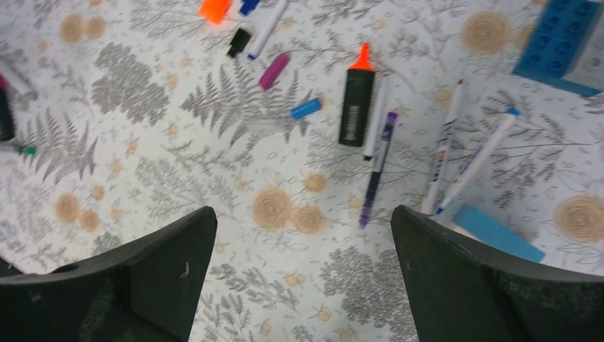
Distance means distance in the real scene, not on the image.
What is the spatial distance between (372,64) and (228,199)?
0.685ft

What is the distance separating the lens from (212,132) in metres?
0.350

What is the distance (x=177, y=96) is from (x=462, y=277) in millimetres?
361

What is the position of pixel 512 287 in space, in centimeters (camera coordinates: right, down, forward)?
(4.3, 2.3, 6.3)

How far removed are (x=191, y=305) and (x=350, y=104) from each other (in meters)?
0.230

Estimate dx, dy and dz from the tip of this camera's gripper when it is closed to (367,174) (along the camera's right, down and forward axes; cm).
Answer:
(6.2, -1.8, 15.6)

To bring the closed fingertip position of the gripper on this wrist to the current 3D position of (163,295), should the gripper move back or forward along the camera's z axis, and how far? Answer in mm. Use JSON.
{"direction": "back", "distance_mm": 54}

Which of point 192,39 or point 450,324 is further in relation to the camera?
point 192,39

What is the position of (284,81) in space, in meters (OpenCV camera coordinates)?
(-0.022, -0.099, 0.328)

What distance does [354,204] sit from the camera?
308 millimetres

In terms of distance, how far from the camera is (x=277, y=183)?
329 millimetres

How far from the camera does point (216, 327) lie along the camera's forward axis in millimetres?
347

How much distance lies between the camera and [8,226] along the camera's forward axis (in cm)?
43.4

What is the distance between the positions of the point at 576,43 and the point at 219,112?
1.092 feet

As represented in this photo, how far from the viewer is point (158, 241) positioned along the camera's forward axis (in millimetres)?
97

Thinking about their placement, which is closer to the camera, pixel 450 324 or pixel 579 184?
pixel 450 324

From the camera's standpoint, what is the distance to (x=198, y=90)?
0.356 m

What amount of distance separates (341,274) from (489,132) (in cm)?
19.4

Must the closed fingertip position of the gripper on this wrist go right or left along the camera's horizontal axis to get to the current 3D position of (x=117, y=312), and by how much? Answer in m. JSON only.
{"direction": "left", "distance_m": 0.044}

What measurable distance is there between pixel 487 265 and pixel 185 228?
0.316 feet

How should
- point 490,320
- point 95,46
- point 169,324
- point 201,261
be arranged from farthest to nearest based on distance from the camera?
point 95,46, point 201,261, point 169,324, point 490,320

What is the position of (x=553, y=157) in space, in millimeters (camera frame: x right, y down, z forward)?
(215, -15, 264)

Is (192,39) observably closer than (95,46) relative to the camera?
Yes

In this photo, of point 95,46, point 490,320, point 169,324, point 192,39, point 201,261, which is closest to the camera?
point 490,320

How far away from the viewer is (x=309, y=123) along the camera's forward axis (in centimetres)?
32.1

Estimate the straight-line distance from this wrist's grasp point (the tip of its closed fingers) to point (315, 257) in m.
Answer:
0.182

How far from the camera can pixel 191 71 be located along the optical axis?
0.358 m
